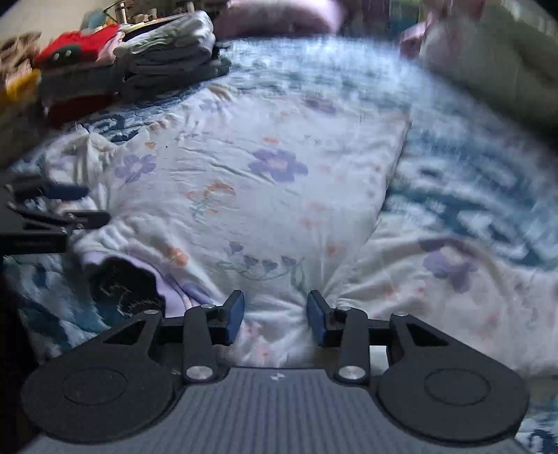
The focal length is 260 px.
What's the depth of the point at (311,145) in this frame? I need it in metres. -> 0.269
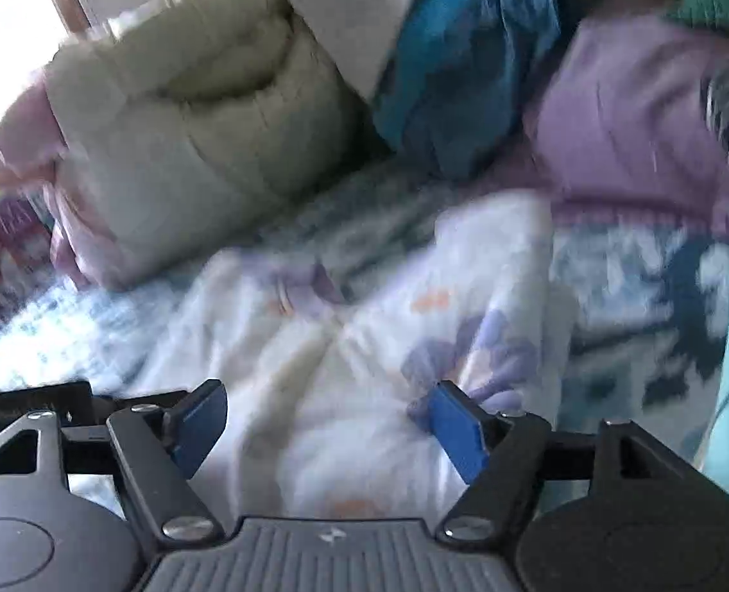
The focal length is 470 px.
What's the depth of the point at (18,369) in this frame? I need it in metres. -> 0.665
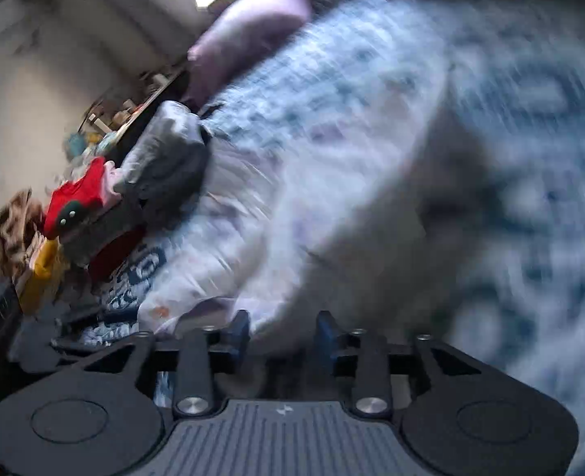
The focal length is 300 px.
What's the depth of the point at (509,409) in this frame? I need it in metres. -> 0.045
